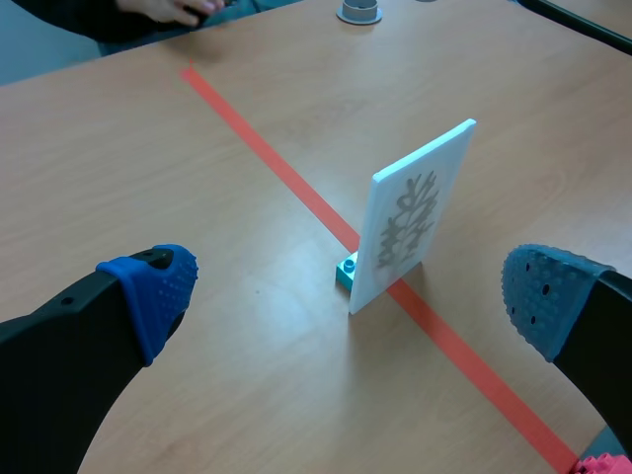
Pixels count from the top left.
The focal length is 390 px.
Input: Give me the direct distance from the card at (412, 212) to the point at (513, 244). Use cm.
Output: My estimate is 15.8 cm.
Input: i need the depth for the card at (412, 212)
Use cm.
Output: Approximately 26.4 cm.
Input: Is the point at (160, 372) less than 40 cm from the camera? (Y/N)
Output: Y
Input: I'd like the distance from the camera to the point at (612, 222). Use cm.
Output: Roughly 38.5 cm.
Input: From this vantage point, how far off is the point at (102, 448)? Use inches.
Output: About 10.2 in from the camera.
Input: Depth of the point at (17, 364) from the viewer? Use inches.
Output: It's about 2.4 in away.
